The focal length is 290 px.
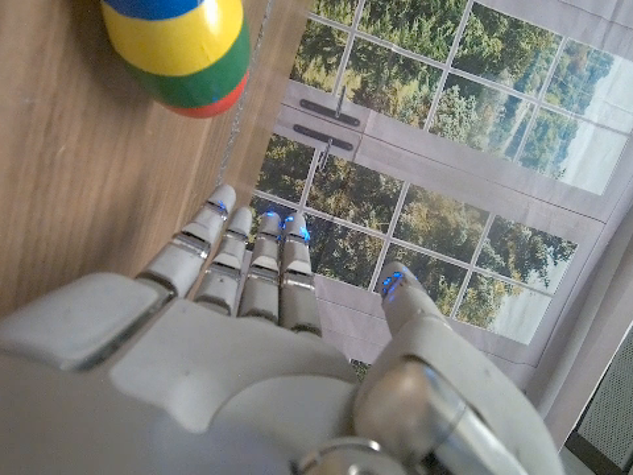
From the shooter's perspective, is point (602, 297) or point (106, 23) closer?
point (106, 23)

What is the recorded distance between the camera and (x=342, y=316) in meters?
0.646

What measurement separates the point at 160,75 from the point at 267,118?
401 millimetres

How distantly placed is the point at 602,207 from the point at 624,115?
6.60 inches

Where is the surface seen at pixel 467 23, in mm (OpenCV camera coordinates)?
(285, -374, 579)

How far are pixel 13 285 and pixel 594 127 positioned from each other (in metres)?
0.863

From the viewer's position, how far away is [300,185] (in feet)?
1.986

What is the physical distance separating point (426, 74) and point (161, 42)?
594 mm

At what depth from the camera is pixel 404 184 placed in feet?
2.017

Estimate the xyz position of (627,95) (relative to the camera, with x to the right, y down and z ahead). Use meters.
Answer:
(0.605, -0.254, 0.599)

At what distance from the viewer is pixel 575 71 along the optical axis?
59.3 cm

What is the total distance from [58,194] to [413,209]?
58.8cm

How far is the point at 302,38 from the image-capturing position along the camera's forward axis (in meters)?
0.574

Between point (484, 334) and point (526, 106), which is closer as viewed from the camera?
point (526, 106)

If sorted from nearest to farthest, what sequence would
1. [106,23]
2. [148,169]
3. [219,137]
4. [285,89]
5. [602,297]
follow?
1. [106,23]
2. [148,169]
3. [219,137]
4. [285,89]
5. [602,297]

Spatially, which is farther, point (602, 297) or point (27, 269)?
point (602, 297)

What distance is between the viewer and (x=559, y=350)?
0.676 m

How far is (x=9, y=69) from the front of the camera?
9.4 centimetres

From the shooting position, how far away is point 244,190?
1.669 ft

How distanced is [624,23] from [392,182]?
499 millimetres

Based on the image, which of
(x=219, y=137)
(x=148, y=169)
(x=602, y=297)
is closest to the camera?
(x=148, y=169)

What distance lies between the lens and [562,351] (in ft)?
2.214

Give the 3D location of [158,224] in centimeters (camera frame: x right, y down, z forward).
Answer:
(-12.4, -0.9, 23.0)
